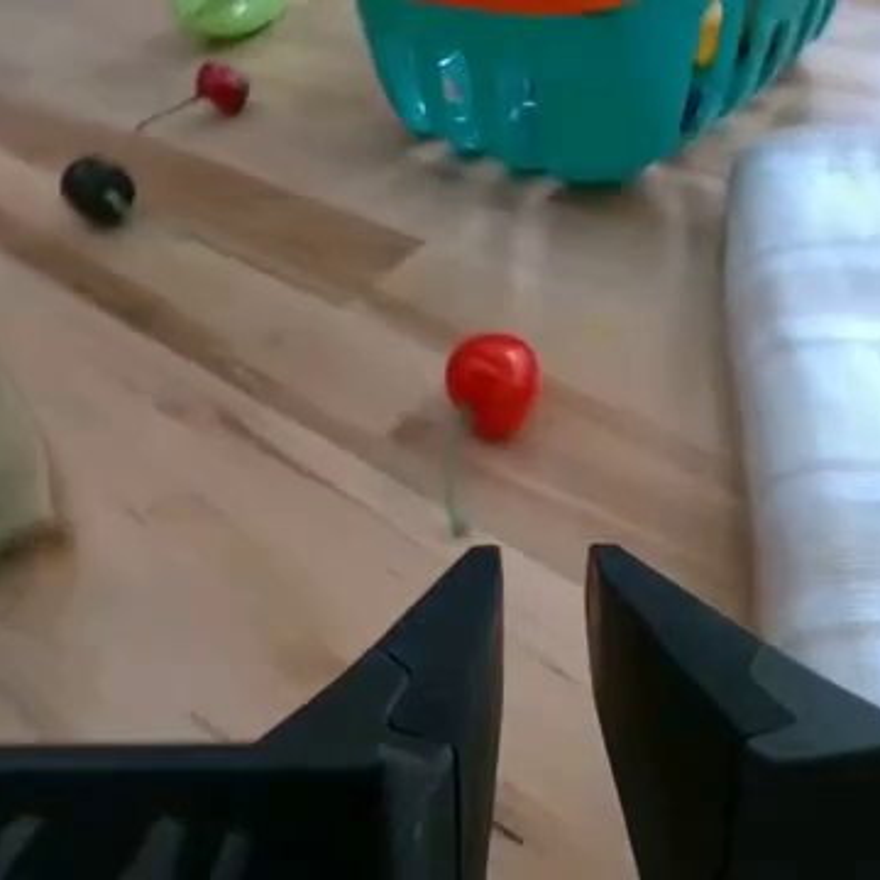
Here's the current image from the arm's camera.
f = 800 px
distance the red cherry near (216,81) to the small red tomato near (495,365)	23.4cm
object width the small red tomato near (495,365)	2.4cm
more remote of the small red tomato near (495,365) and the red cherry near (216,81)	The red cherry
